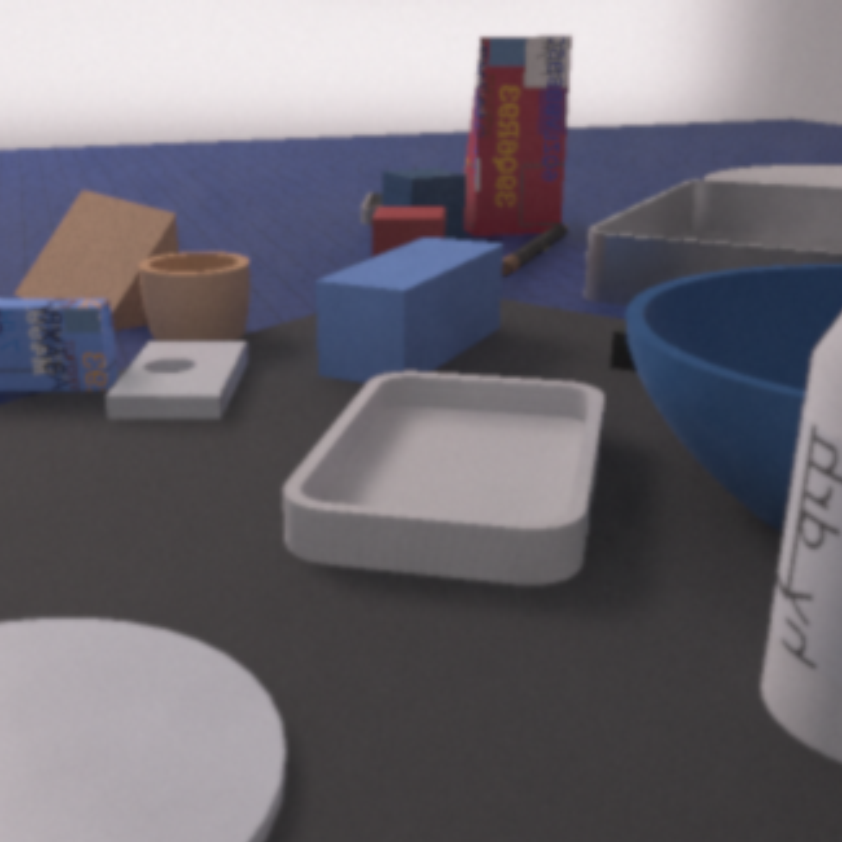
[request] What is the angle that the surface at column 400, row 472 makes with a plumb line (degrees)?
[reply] 90
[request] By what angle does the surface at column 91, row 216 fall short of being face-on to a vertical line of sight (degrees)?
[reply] 48
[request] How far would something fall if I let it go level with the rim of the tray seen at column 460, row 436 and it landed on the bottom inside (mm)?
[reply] 10
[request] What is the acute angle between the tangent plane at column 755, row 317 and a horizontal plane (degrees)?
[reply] 64
